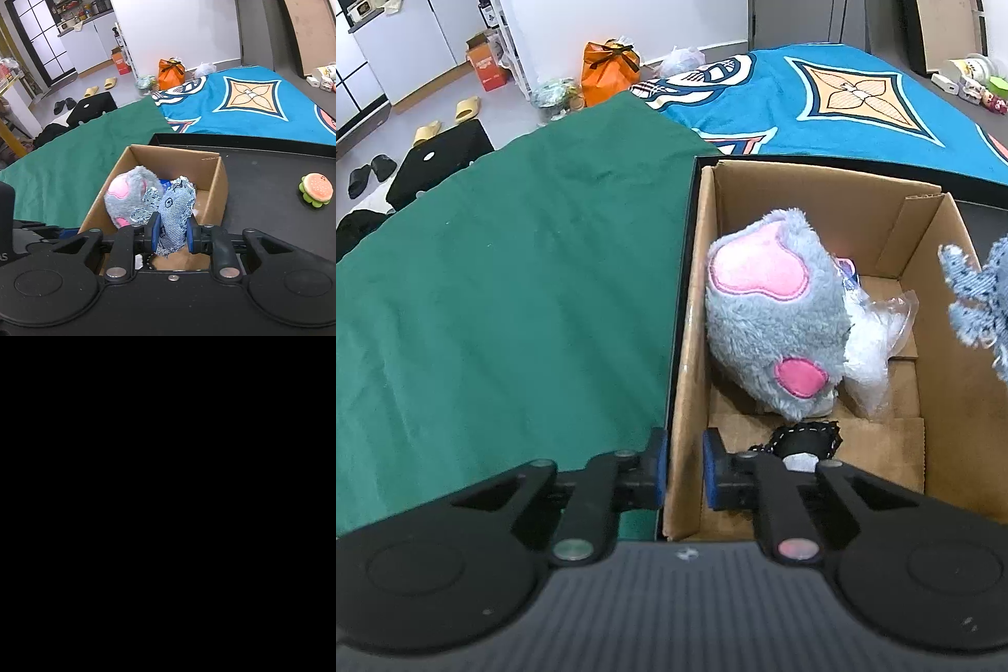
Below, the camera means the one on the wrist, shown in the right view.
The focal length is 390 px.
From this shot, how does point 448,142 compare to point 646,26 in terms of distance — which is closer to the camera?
point 448,142

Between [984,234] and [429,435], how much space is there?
0.541m

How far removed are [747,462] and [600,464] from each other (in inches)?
1.59

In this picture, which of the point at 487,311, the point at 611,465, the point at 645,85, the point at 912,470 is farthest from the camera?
the point at 645,85

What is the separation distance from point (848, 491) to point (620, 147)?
0.411 m

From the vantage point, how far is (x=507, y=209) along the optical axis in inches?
14.45

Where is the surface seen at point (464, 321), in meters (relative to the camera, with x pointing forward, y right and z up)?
(0.311, -0.187, 0.013)

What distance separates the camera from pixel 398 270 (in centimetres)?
35.7

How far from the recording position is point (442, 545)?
0.173 ft

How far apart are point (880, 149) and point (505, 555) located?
465mm

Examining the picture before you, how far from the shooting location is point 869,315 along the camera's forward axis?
19.8 centimetres

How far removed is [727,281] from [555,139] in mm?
370

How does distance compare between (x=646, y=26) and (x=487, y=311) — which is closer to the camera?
(x=487, y=311)

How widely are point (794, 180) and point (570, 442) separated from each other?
22.1 centimetres

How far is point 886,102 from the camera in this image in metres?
0.388

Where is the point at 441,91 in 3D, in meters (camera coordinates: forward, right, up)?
(1.676, -1.413, 1.489)

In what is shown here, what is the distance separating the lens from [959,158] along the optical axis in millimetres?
332

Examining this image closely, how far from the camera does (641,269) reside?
0.309m

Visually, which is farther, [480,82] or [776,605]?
[480,82]

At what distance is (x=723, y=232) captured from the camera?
253 millimetres

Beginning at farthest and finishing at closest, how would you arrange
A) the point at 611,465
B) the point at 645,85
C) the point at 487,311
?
1. the point at 645,85
2. the point at 487,311
3. the point at 611,465

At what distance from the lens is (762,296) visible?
0.526 ft

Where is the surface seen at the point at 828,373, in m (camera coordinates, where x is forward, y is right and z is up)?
(0.161, 0.070, -0.017)
